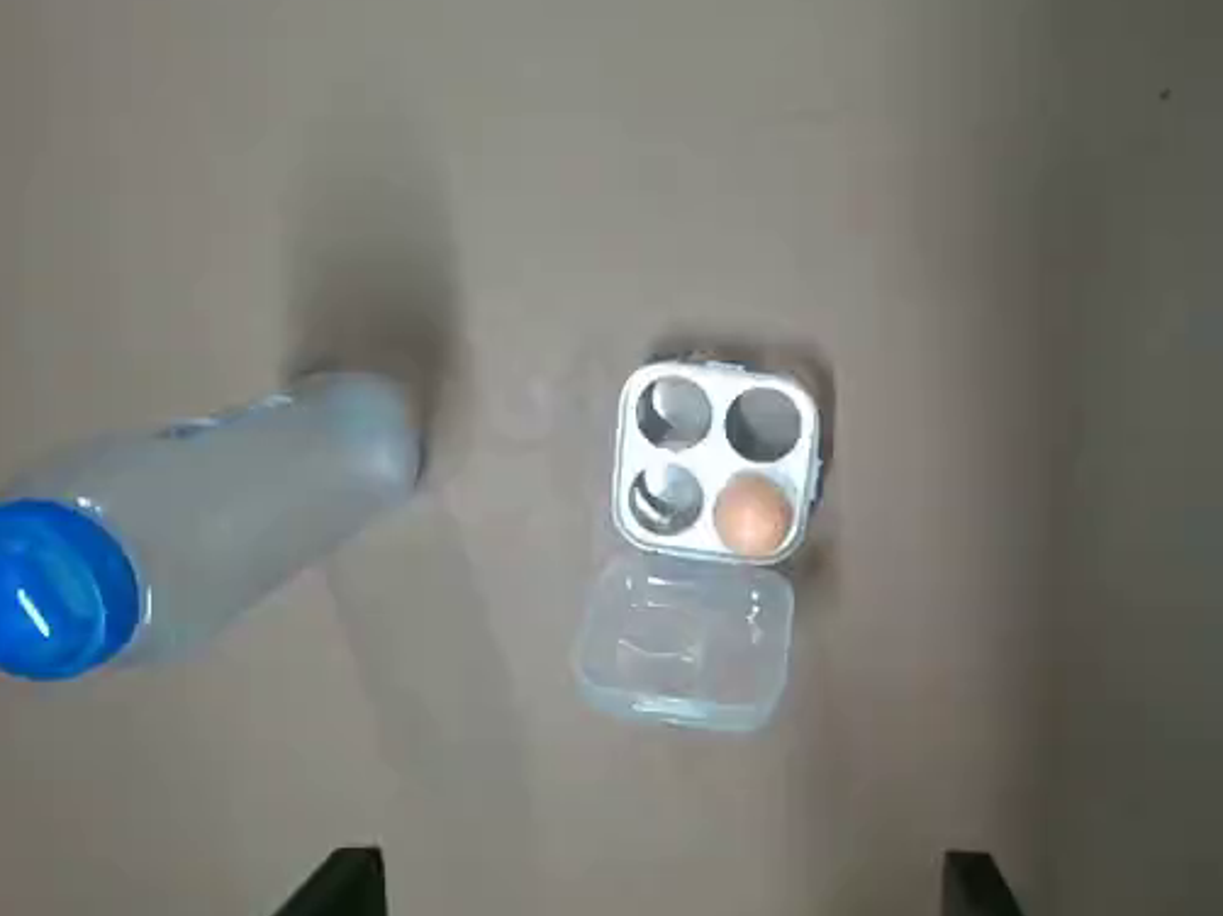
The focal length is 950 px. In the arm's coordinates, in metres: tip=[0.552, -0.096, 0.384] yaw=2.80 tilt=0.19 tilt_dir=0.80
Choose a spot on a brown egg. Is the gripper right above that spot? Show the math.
Brown egg: pixel (751, 515)
Where the gripper would land: (771, 449)
Error right in the picture ≈ -0.008 m
Error up in the picture ≈ -0.028 m
Picture right, in the arm's axes = (cos(yaw), sin(yaw)) = (cos(2.80), sin(2.80)) = (-0.942, 0.335)
Picture up, in the arm's axes = (-sin(yaw), cos(yaw)) = (-0.335, -0.942)
Move = error right × picture right + error up × picture up = -0.008 × (-0.942, 0.335) + (-0.028) × (-0.335, -0.942) = (0.017, 0.024) m
Target = tip + move = (0.552, -0.096) + (0.017, 0.024) = (0.569, -0.072) m
Length of the move = √(0.017² + 0.024²) = 0.029 m
Lined up (within 0.02 m)? 0.029 ≥ 0.02, so no
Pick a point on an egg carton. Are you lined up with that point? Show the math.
Egg carton: pixel (702, 425)
Where the gripper would land: (771, 449)
Error right in the picture ≈ -0.037 m
Error up in the picture ≈ 0.012 m
Picture right, in the arm's axes = (cos(yaw), sin(yaw)) = (cos(2.80), sin(2.80)) = (-0.942, 0.335)
Picture up, in the arm's axes = (-sin(yaw), cos(yaw)) = (-0.335, -0.942)
Move = error right × picture right + error up × picture up = -0.037 × (-0.942, 0.335) + 0.012 × (-0.335, -0.942) = (0.031, -0.024) m
Target = tip + move = (0.552, -0.096) + (0.031, -0.024) = (0.583, -0.120) m
Length of the move = √(0.031² + (-0.024)²) = 0.039 m
Lined up (within 0.02 m)? 0.039 ≥ 0.02, so no
